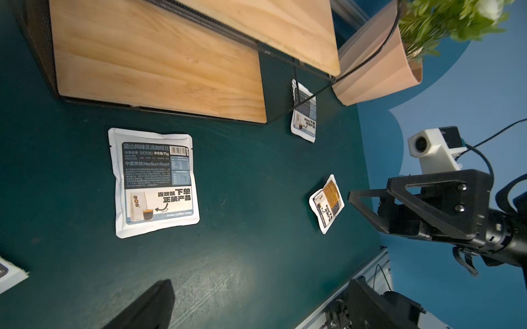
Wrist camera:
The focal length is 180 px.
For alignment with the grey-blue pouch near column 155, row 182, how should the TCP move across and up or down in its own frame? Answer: 5.5 inches to the left, then 1.2 inches down
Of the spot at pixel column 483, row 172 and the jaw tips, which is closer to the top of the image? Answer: the spot at pixel column 483, row 172
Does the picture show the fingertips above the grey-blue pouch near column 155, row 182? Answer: no
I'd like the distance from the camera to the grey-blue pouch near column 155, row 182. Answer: 9.6 inches
